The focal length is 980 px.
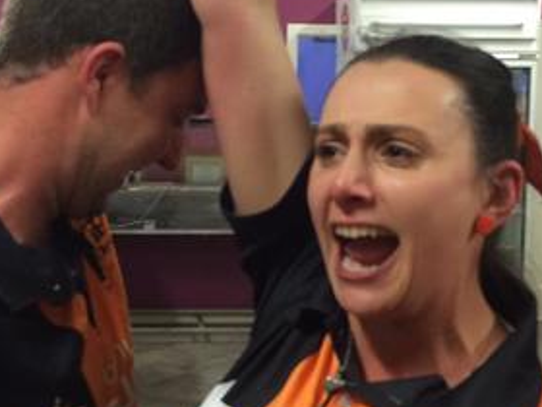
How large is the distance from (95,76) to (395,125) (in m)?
0.34

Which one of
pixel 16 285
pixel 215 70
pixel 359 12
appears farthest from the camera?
pixel 359 12

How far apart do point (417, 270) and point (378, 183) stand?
0.35 ft

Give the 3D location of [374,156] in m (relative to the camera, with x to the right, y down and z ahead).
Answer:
(0.12, -0.05, 1.11)

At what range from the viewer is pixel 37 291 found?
1.03 metres

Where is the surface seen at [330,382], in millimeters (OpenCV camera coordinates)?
(70, 215, 1181)

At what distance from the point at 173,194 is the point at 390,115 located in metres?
5.65

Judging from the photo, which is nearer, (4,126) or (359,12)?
(4,126)

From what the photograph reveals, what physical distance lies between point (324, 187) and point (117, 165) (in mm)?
242

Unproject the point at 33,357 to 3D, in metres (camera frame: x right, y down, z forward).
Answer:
(-0.25, 0.16, 1.03)

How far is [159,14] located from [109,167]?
0.61 feet

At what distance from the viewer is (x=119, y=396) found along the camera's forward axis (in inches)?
50.6

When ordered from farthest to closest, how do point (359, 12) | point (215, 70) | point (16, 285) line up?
point (359, 12) → point (215, 70) → point (16, 285)

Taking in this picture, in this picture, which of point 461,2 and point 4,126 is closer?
point 4,126

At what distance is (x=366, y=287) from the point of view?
1104 millimetres

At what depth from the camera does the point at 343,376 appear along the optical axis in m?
1.18

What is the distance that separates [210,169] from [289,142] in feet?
17.9

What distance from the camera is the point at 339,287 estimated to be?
1128 mm

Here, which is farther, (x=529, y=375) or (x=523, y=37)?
(x=523, y=37)

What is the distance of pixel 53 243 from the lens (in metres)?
1.17

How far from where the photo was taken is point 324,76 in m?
7.09

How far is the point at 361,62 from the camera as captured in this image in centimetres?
118

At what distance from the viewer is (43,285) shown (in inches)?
41.0
